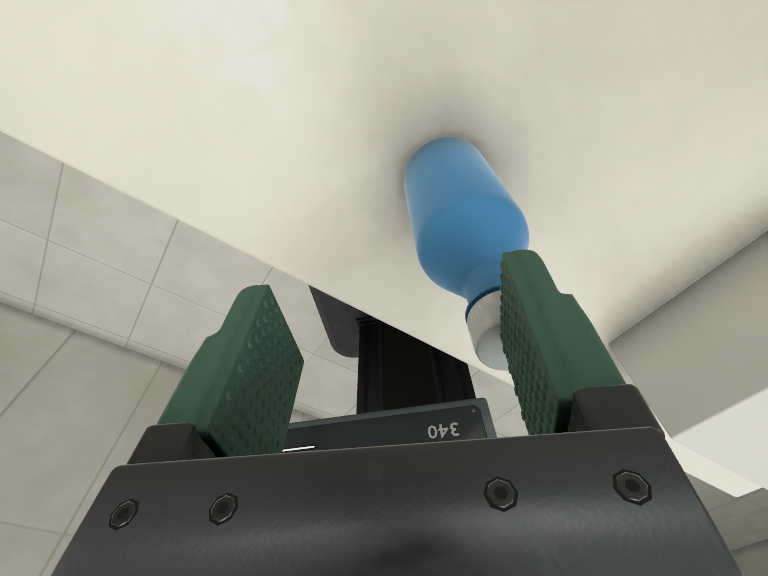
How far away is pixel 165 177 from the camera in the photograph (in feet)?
0.862

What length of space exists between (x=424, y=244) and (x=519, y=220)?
0.045 metres

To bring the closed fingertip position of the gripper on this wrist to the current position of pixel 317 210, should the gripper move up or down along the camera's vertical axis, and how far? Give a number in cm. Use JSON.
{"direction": "up", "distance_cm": 6.4}

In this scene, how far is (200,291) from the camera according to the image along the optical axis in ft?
4.242

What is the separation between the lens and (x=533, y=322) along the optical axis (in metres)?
0.091

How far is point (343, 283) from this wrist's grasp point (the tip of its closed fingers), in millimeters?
192

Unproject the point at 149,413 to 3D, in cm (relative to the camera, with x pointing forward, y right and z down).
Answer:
(133.4, -80.5, 43.1)

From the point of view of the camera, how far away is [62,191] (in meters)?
1.074

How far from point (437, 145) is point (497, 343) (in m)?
0.146

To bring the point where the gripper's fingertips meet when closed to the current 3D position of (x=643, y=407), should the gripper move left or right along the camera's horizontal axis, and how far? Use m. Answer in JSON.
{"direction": "right", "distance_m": 0.043}

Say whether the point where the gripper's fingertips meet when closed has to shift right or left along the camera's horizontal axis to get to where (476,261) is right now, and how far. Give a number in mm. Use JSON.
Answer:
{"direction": "right", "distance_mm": 37}

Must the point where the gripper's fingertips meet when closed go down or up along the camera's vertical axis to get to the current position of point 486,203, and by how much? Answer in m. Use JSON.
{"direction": "up", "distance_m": 0.046}

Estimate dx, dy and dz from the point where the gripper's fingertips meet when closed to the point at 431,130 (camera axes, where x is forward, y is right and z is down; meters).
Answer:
(0.117, 0.028, -0.109)

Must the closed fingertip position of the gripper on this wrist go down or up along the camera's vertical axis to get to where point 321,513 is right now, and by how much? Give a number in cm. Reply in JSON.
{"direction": "down", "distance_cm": 2.6}

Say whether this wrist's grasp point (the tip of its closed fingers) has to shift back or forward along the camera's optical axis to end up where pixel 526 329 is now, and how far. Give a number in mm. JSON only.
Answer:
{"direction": "back", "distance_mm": 37}

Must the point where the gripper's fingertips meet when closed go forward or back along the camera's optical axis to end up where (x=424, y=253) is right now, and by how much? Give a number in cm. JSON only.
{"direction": "forward", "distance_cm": 5.7}

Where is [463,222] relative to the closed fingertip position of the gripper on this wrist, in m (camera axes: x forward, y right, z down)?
(0.041, 0.033, -0.037)

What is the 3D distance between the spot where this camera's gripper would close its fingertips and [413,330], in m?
0.226

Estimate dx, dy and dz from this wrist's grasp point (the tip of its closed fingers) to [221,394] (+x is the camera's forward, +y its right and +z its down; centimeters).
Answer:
(-4.0, -4.0, 1.7)

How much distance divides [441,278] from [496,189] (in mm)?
50
